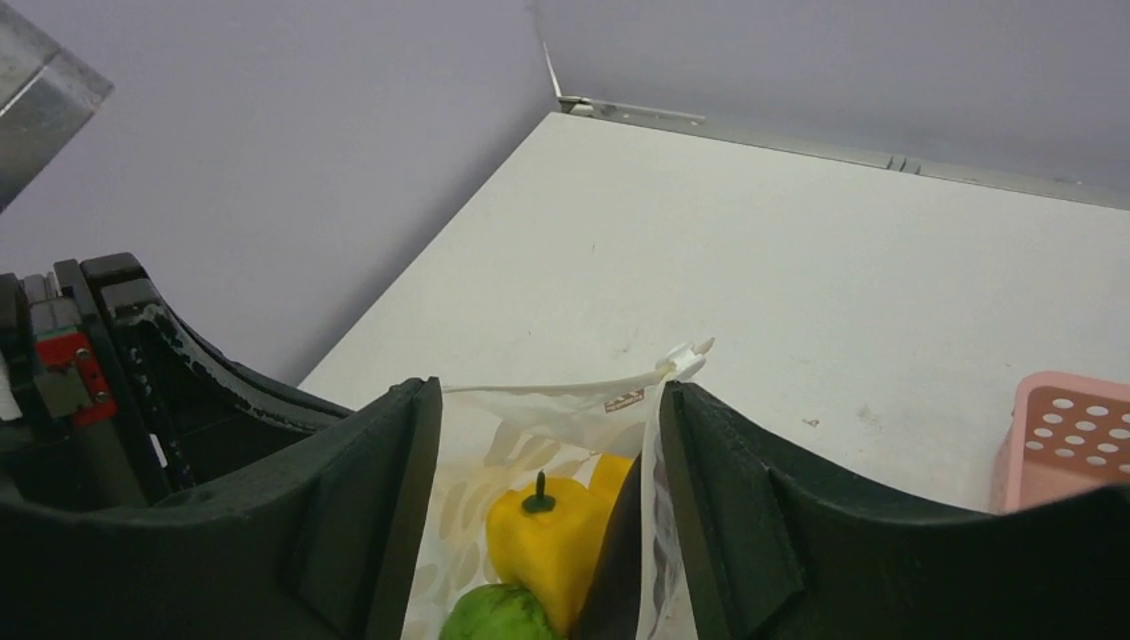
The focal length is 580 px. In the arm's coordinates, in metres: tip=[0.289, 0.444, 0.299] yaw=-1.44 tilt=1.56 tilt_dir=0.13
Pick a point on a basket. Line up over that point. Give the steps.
Basket: pixel (1065, 450)
Spot straight below the gripper: (684, 628)
Offset right in the picture ≈ 0.239 m
Offset up in the picture ≈ 0.075 m
Picture right, in the arm's axes = (cos(yaw), sin(yaw)) = (cos(-1.44), sin(-1.44)) = (0.130, -0.991)
Picture up, in the arm's axes = (-sin(yaw), cos(yaw)) = (0.991, 0.130)
Move = offset right × picture right + offset up × picture up = 0.239 × (0.130, -0.991) + 0.075 × (0.991, 0.130) = (0.105, -0.227) m
New position = tip + move = (0.289, 0.444) + (0.105, -0.227) = (0.394, 0.217) m
Distance to move = √(0.105² + (-0.227)²) = 0.250 m
Lined up before moving (within 0.02 m)? 0.250 ≥ 0.02, so no
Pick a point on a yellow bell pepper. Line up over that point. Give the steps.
Yellow bell pepper: pixel (547, 519)
Spot straight below the gripper: (684, 628)
Offset right in the picture ≈ -0.064 m
Offset up in the picture ≈ 0.047 m
Picture right, in the arm's axes = (cos(yaw), sin(yaw)) = (cos(-1.44), sin(-1.44)) = (0.130, -0.991)
Picture up, in the arm's axes = (-sin(yaw), cos(yaw)) = (0.991, 0.130)
Move = offset right × picture right + offset up × picture up = -0.064 × (0.130, -0.991) + 0.047 × (0.991, 0.130) = (0.038, 0.070) m
New position = tip + move = (0.289, 0.444) + (0.038, 0.070) = (0.327, 0.514) m
Distance to move = √(0.038² + 0.070²) = 0.080 m
Lined up before moving (within 0.02 m)? 0.080 ≥ 0.02, so no
